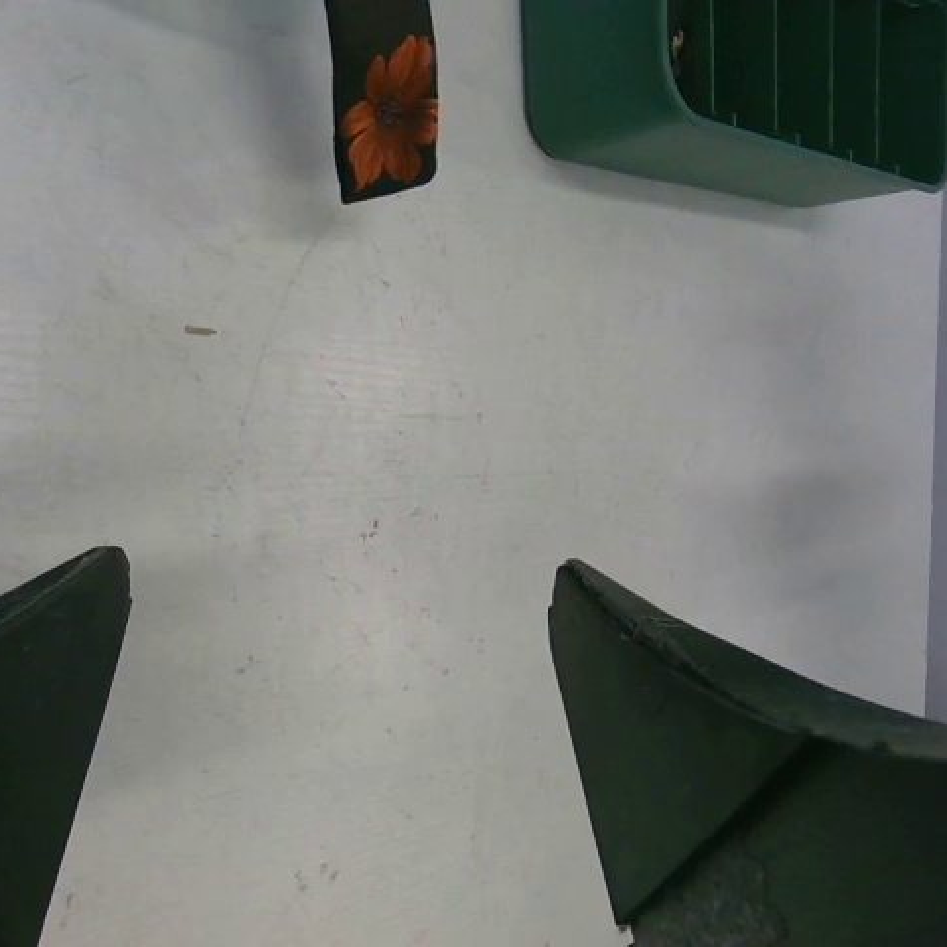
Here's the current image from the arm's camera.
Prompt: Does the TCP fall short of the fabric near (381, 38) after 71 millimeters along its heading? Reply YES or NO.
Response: YES

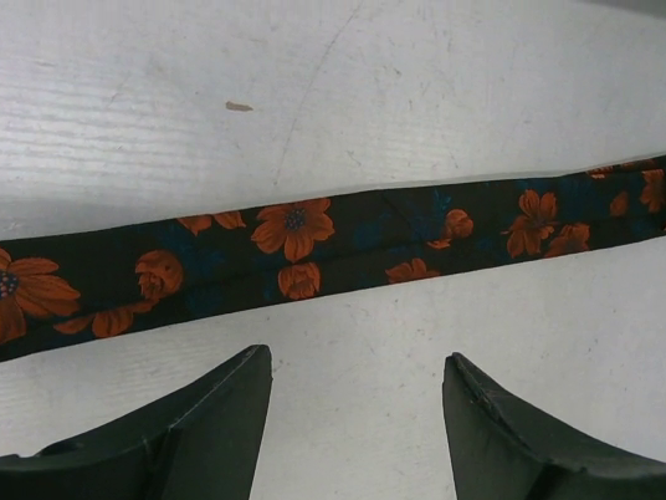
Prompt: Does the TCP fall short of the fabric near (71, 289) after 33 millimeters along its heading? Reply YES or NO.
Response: YES

